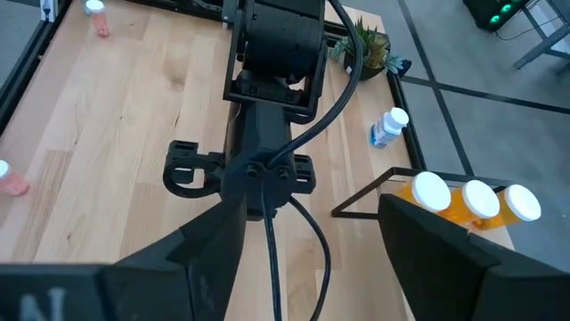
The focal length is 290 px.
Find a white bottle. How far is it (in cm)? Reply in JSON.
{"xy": [386, 127], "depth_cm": 56.8}
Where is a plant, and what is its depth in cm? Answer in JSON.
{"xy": [375, 40], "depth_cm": 62.1}
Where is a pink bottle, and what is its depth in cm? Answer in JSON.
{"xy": [14, 186], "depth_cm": 36.6}
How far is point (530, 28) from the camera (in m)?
3.048
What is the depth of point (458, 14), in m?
3.097
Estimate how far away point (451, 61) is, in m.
2.587
